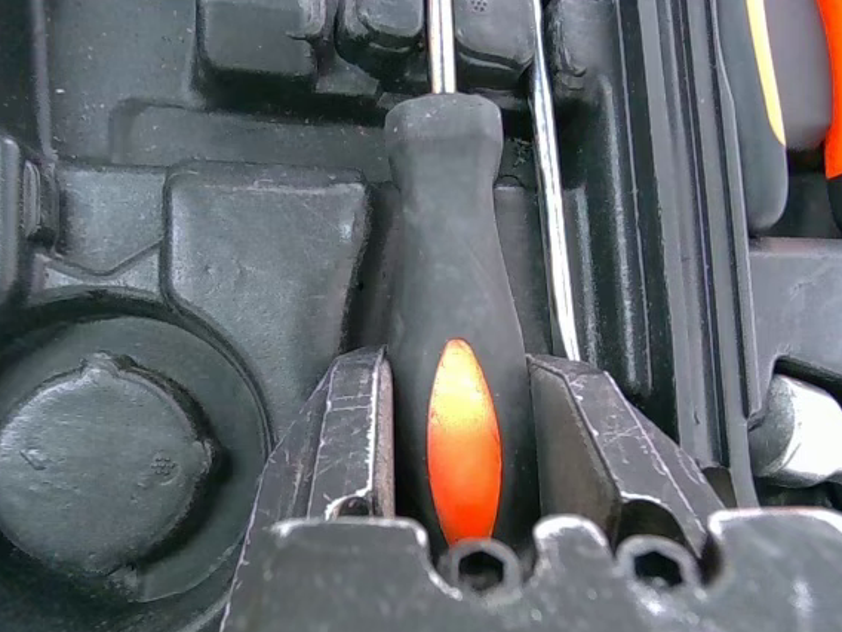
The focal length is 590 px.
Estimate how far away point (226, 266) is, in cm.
9.2
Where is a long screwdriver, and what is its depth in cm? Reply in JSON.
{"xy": [457, 346], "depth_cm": 8.3}
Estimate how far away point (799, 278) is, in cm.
11.9
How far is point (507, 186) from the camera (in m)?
0.12
